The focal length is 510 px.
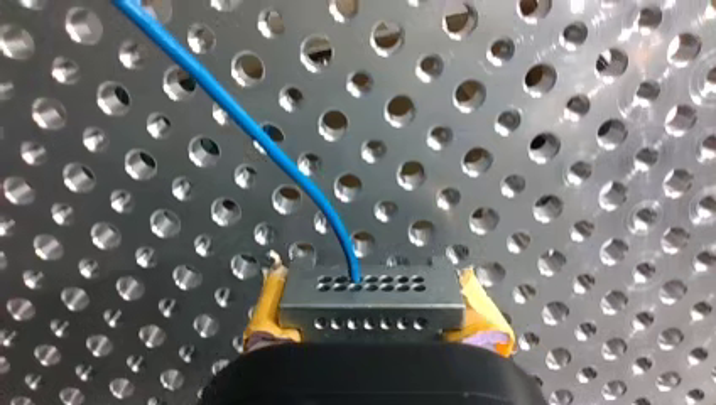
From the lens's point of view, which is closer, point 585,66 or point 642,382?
point 585,66

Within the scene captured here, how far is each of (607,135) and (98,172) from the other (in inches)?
6.17

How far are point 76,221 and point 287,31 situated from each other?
0.299 ft

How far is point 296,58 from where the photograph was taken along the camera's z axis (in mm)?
143

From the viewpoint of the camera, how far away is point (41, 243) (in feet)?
0.55

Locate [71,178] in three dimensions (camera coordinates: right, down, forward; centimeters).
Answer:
(-8.9, -1.2, 15.7)

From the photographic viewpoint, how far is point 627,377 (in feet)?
0.63

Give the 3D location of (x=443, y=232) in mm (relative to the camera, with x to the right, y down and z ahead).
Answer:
(27, 5, 166)

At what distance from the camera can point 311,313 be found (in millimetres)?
111

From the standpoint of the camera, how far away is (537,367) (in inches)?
7.40

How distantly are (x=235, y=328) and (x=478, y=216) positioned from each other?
0.09m

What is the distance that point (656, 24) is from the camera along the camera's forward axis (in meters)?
0.14

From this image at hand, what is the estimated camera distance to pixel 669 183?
16.4cm

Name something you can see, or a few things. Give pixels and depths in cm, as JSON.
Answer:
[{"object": "table", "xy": [591, 169], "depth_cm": 15.7}, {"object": "connector", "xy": [372, 296], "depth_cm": 11.2}]

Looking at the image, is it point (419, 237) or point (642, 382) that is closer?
point (419, 237)

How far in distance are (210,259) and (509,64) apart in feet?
0.36

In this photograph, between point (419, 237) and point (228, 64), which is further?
point (419, 237)

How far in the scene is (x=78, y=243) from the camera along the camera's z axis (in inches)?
6.55
